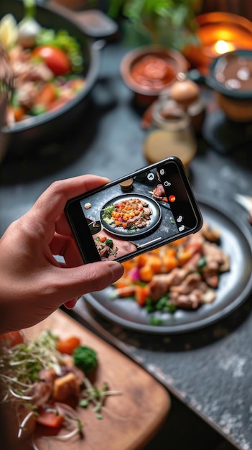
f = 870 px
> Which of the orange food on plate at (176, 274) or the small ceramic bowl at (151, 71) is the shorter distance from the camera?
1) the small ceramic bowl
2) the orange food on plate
2
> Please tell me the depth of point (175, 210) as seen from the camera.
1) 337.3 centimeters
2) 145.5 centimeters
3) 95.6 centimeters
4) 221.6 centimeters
3
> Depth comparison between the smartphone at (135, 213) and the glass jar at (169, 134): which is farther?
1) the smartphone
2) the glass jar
2
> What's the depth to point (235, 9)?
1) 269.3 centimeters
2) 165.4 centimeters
2
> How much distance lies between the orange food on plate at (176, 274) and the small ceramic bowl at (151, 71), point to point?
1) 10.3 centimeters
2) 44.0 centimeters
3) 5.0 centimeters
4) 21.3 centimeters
2
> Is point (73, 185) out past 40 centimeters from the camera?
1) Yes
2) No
1
